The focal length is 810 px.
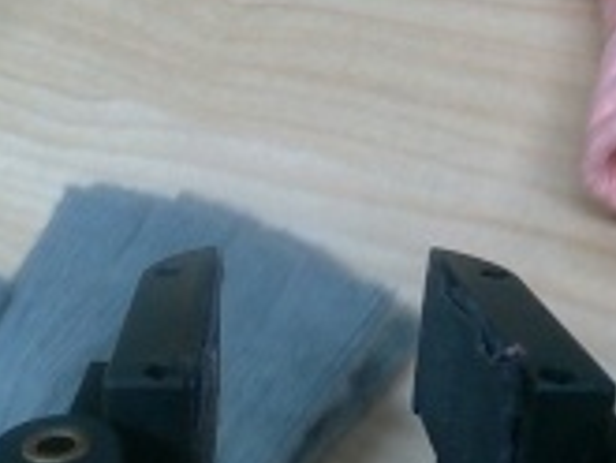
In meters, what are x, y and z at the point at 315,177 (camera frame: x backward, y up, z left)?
(-0.217, 0.014, -0.001)

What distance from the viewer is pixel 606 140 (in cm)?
17.5

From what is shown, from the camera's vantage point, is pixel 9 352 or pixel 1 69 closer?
pixel 9 352

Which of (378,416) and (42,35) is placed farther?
(42,35)

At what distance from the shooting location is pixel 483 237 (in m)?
0.201

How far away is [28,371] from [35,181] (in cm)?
6.6

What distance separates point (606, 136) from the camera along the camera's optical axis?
0.175 m

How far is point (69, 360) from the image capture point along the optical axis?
0.185 metres

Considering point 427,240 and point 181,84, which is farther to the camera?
point 181,84

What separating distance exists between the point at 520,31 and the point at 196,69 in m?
0.094

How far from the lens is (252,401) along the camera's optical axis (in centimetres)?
17.2

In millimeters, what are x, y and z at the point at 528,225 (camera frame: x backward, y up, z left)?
(-201, 1, -52)

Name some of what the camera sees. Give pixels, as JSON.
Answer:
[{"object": "grey glove", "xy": [69, 378]}]

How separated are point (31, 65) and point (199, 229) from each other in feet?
0.313

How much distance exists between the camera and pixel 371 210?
20.9cm

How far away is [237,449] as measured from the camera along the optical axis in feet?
0.544

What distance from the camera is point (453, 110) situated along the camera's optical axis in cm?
22.4

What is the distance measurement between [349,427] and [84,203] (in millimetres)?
95
